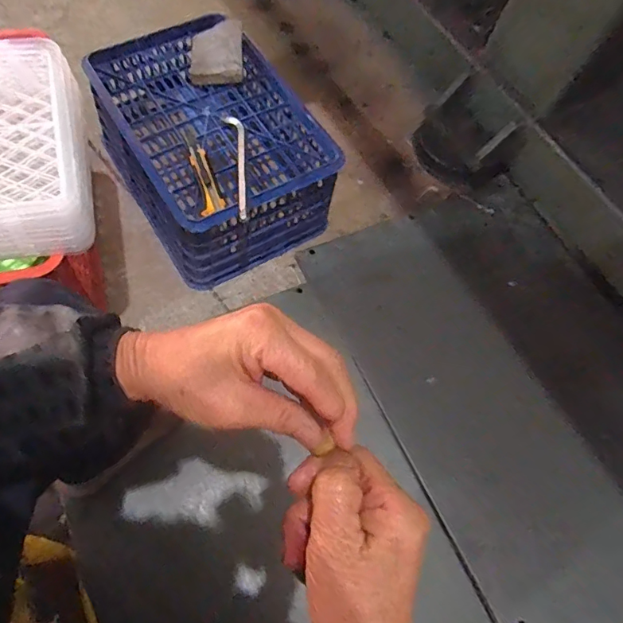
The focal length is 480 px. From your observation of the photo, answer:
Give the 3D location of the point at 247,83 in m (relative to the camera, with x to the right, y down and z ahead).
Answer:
(-0.126, -0.437, 0.907)

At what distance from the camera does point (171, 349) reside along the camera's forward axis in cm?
28.1

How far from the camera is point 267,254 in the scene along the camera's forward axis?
0.955 m

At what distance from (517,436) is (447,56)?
0.839 m

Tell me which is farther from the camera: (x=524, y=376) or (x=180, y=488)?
(x=524, y=376)

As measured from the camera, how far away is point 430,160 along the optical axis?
1106mm

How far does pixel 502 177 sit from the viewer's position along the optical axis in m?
1.114

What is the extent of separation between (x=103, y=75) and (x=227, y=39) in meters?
0.253

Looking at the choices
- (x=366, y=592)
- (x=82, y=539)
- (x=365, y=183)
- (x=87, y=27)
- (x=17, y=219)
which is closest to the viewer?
(x=366, y=592)

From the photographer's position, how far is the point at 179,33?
956 millimetres

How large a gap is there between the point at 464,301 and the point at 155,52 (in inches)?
30.94

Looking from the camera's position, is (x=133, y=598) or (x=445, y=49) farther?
(x=445, y=49)

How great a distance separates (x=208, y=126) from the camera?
33.48 inches

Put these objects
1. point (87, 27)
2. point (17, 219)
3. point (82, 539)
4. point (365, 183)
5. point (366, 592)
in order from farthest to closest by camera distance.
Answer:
point (87, 27) > point (365, 183) > point (82, 539) > point (17, 219) > point (366, 592)

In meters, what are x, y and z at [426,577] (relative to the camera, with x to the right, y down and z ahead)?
(0.173, 0.411, 0.776)

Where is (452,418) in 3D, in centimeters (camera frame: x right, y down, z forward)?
(23.2, 18.1, 84.9)

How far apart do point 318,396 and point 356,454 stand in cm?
5.0

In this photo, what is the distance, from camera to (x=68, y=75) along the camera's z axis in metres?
0.670

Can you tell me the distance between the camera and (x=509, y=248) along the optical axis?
1.058 metres

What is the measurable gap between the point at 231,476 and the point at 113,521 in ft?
0.638

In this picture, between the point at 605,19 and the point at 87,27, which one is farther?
the point at 87,27

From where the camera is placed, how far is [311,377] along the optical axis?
0.264 meters

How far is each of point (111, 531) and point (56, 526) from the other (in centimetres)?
8.3
